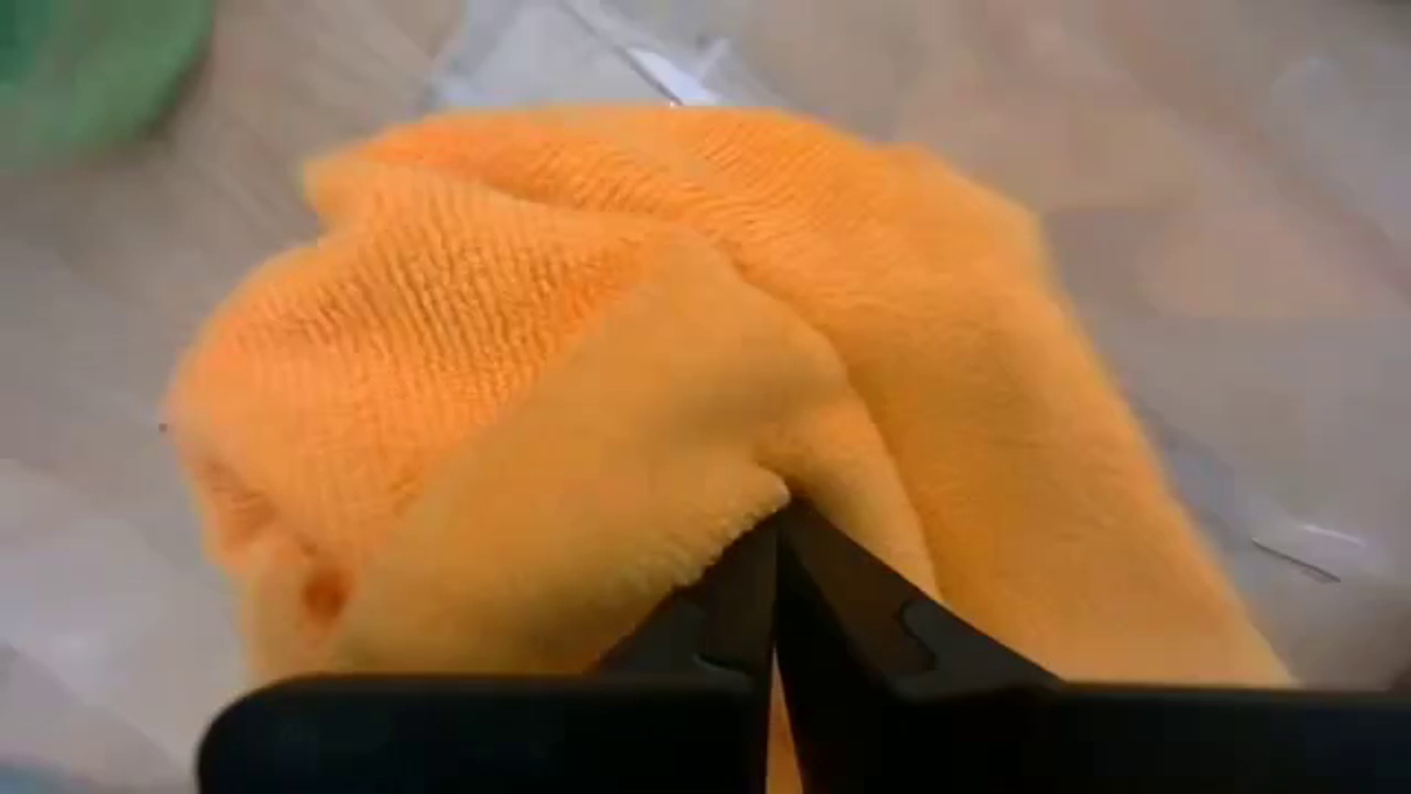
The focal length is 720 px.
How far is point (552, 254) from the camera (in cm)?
9.8
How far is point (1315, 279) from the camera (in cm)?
17.2
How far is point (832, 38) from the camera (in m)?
0.163
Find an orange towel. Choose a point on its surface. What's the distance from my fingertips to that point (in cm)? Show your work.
Where the fingertips would meet: at (781, 522), depth ≈ 10.9 cm
Orange towel: at (640, 318), depth ≈ 9.2 cm
Ahead = object depth - fingertip depth = 9.2 - 10.9 = -1.7 cm
Right of the fingertips ≈ -2.0 cm
Down from the fingertips ≈ -2.9 cm
Straight-line distance = √(ahead² + right² + down²) = √((-1.7)² + (-2.0)² + (-2.9)²) = 3.9 cm
